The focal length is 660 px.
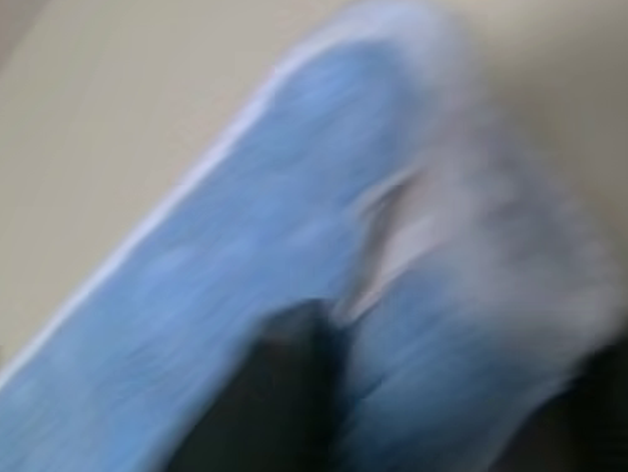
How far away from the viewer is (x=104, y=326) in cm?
16.1

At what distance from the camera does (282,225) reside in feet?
0.42

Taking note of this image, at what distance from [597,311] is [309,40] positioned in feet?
0.31

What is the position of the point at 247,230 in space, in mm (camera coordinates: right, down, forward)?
(-13, -1, 134)

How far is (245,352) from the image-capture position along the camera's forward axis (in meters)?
0.08

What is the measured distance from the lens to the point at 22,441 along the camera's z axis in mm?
179

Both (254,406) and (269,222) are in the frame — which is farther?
(269,222)

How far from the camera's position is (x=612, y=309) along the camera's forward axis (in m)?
0.07

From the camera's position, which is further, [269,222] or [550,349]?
[269,222]

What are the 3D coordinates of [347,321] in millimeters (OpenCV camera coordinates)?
(4, 11, 83)

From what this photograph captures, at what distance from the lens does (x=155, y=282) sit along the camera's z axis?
150 millimetres

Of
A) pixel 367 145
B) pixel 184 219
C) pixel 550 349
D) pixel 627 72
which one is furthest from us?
pixel 184 219

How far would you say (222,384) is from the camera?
0.236ft

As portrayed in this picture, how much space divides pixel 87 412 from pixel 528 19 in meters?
0.13

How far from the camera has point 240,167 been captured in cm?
14.5

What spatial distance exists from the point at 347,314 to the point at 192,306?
0.06 metres

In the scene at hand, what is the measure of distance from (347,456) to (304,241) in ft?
0.18

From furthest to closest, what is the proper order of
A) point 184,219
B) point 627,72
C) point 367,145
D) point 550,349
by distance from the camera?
1. point 184,219
2. point 367,145
3. point 627,72
4. point 550,349

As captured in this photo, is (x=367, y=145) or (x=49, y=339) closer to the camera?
(x=367, y=145)

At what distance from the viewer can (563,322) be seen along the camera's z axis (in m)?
0.07

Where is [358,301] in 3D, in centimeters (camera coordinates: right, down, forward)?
(0.6, 0.8, 8.4)
